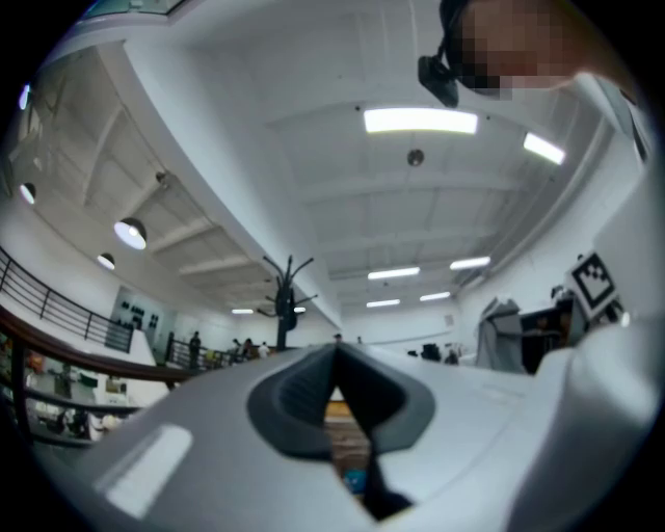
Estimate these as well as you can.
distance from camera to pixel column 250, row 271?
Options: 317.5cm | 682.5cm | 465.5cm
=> 465.5cm
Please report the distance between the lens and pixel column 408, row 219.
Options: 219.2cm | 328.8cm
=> 328.8cm
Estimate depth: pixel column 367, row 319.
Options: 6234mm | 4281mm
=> 6234mm
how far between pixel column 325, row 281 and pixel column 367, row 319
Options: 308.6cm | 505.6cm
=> 308.6cm
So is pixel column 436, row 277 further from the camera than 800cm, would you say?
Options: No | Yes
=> No
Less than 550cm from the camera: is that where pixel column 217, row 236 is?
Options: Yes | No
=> Yes
